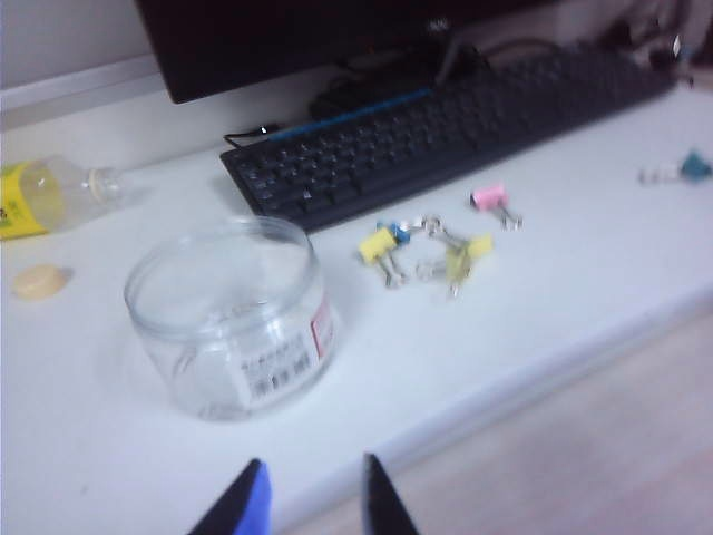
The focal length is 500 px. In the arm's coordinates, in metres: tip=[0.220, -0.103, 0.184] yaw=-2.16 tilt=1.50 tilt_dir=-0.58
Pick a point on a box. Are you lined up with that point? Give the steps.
Box: at (235, 318)
Spot straight below the gripper: below the picture
Offset right in the picture ≈ -0.061 m
Offset up in the picture ≈ 0.123 m
Picture right, in the arm's axes = (cos(yaw), sin(yaw)) = (cos(-2.16), sin(-2.16)) = (-0.556, -0.831)
Picture up, in the arm's axes = (-sin(yaw), cos(yaw)) = (0.831, -0.556)
Move = offset right × picture right + offset up × picture up = -0.061 × (-0.556, -0.831) + 0.123 × (0.831, -0.556) = (0.136, -0.018) m
Goal = tip + move = (0.220, -0.103) + (0.136, -0.018) = (0.356, -0.121) m
Length of the move = √(0.136² + (-0.018)²) = 0.137 m
Lined up (within 0.02 m)? 0.137 ≥ 0.02, so no
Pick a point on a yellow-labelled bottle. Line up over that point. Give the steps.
Yellow-labelled bottle: at (45, 195)
Spot straight below the gripper: below the picture
Offset right in the picture ≈ -0.285 m
Offset up in the picture ≈ 0.341 m
Picture right, in the arm's axes = (cos(yaw), sin(yaw)) = (cos(-2.16), sin(-2.16)) = (-0.556, -0.831)
Picture up, in the arm's axes = (-sin(yaw), cos(yaw)) = (0.831, -0.556)
Move = offset right × picture right + offset up × picture up = -0.285 × (-0.556, -0.831) + 0.341 × (0.831, -0.556) = (0.442, 0.047) m
Goal = tip + move = (0.220, -0.103) + (0.442, 0.047) = (0.662, -0.056) m
Length of the move = √(0.442² + 0.047²) = 0.444 m
Lined up before moving (within 0.02 m)? 0.444 ≥ 0.02, so no
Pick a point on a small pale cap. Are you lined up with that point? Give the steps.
Small pale cap: at (39, 282)
Spot straight below the gripper: below the picture
Offset right in the picture ≈ -0.252 m
Offset up in the picture ≈ 0.248 m
Picture right, in the arm's axes = (cos(yaw), sin(yaw)) = (cos(-2.16), sin(-2.16)) = (-0.556, -0.831)
Picture up, in the arm's axes = (-sin(yaw), cos(yaw)) = (0.831, -0.556)
Move = offset right × picture right + offset up × picture up = -0.252 × (-0.556, -0.831) + 0.248 × (0.831, -0.556) = (0.346, 0.072) m
Goal = tip + move = (0.220, -0.103) + (0.346, 0.072) = (0.566, -0.031) m
Length of the move = √(0.346² + 0.072²) = 0.353 m
Lined up (within 0.02 m)? 0.353 ≥ 0.02, so no
